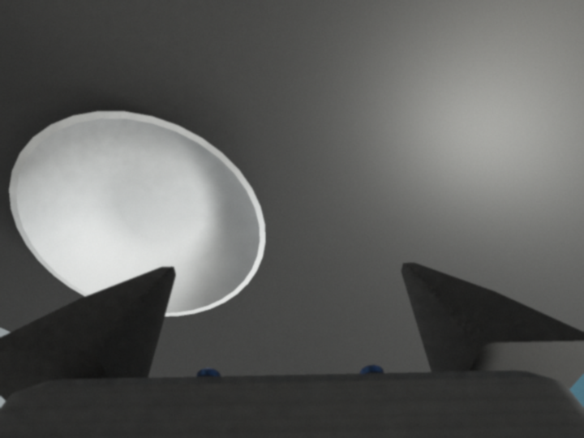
the spot at x=264, y=341 or the spot at x=32, y=126 farther away:
the spot at x=264, y=341
3D distance between the spot at x=104, y=177 and the bowl at x=137, y=208:
2.5cm
camera range to the bowl at x=137, y=208:
18.6cm
the spot at x=238, y=125 distance from lens:
16.7cm
